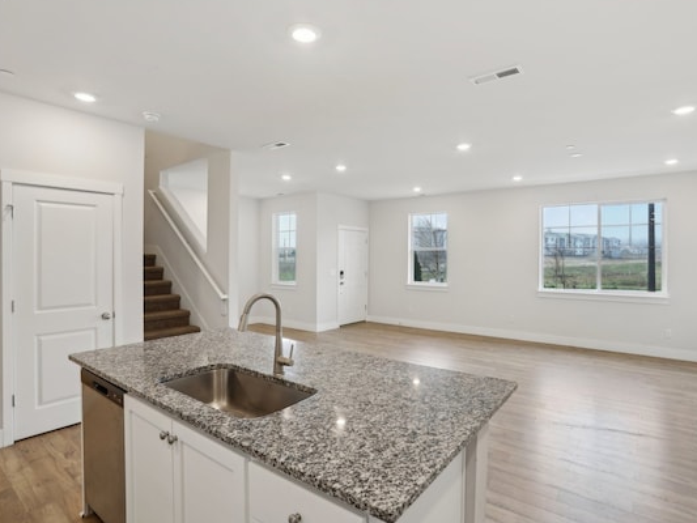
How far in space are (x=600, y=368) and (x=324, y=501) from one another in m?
5.17

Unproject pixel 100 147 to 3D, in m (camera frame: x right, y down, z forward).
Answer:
(-2.17, -1.01, 3.50)

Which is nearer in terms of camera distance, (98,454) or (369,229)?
(98,454)

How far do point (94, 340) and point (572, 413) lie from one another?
14.2ft

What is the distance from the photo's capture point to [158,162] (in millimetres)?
5958

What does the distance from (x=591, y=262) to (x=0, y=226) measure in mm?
7140

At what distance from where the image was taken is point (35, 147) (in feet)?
10.4

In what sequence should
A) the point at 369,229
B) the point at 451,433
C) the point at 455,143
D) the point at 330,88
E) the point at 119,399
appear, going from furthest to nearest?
1. the point at 369,229
2. the point at 455,143
3. the point at 330,88
4. the point at 119,399
5. the point at 451,433

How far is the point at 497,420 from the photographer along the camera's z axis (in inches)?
133

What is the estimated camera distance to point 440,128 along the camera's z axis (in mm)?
3633

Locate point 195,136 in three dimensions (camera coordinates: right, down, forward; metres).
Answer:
(-1.56, -1.29, 4.05)

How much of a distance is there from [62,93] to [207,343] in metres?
2.25

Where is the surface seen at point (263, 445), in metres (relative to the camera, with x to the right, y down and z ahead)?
(-0.25, 0.54, 1.15)

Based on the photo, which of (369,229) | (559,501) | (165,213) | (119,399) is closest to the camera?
(119,399)

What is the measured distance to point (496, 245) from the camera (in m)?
6.82

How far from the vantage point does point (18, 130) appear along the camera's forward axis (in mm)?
3094

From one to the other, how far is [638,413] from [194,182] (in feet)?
21.7

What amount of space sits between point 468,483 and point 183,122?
3602 millimetres

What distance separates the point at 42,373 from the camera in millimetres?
3233

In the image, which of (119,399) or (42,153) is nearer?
(119,399)

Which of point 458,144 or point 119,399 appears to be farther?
point 458,144

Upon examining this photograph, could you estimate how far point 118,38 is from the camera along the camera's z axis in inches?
87.4

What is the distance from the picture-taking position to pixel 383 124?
140 inches
